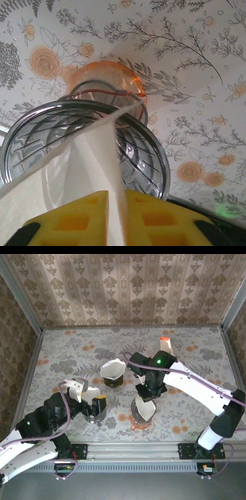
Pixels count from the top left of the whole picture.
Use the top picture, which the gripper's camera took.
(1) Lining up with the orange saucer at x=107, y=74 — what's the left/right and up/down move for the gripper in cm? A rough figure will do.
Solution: 1 cm left, 2 cm up
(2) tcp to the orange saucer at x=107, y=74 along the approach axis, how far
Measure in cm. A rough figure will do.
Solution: 18 cm
